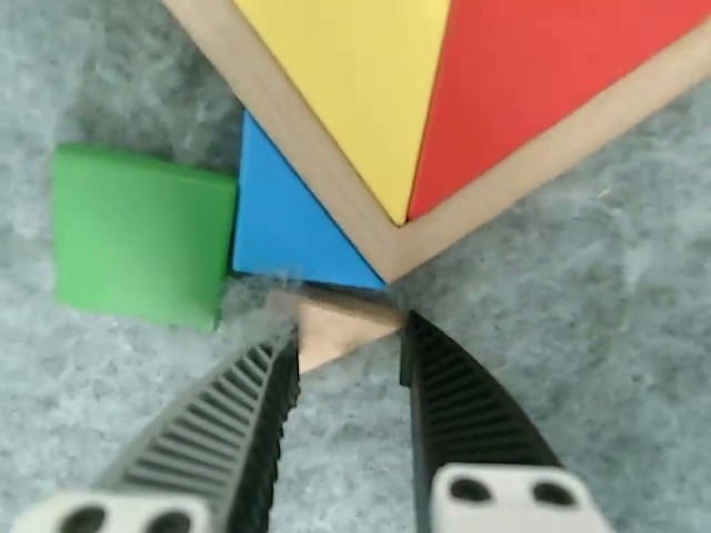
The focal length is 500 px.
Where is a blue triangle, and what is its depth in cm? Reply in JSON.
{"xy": [290, 217], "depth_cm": 9.9}
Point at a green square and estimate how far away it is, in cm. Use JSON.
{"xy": [139, 233], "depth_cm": 9.8}
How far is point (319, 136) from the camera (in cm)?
9.2
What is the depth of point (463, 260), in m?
0.11
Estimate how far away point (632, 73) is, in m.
0.09
